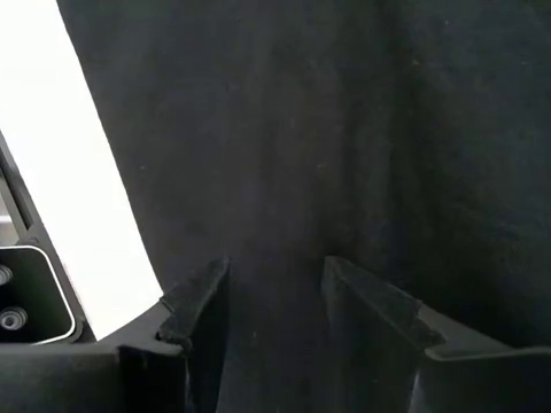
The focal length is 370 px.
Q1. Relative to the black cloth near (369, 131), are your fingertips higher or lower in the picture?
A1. In the picture, the fingertips appear lower than the black cloth near (369, 131).

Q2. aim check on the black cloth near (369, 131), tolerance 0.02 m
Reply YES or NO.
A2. NO

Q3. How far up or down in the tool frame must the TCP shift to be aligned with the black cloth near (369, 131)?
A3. It's 3.8 cm up.

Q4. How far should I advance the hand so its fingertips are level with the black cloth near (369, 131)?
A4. 1.8 cm along the approach axis.

